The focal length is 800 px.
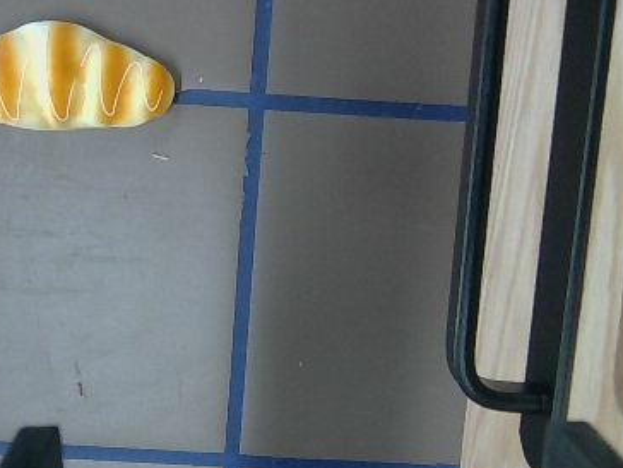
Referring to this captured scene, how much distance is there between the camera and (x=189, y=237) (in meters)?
0.52

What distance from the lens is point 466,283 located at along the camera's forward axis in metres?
0.26

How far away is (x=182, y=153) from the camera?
1.666ft

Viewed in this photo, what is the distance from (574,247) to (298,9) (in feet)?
1.02

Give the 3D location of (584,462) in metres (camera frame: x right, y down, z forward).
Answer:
(0.043, 0.036, 0.131)

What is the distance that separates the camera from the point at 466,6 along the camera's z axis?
20.00 inches

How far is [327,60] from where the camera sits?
0.51 m

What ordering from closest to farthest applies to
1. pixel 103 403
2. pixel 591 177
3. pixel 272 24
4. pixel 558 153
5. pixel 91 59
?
pixel 591 177, pixel 558 153, pixel 91 59, pixel 272 24, pixel 103 403

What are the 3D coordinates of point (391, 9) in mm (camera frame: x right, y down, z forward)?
(49, -139, 504)

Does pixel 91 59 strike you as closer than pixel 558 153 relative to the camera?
No

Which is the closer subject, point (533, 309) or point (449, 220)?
point (533, 309)

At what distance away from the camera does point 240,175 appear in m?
0.51

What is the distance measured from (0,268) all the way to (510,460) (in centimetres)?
35.8

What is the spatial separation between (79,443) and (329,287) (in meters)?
0.20

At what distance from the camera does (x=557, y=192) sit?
0.827ft

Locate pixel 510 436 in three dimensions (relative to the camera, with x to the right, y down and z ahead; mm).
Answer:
(70, 71, 288)

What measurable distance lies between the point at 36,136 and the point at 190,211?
109mm

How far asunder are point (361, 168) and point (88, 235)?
18.3 cm

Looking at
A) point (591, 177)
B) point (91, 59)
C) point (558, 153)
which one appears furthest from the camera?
point (91, 59)

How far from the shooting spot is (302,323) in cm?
53.5

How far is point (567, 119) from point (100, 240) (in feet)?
1.13

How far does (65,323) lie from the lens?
20.50 inches

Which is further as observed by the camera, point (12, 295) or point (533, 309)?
point (12, 295)
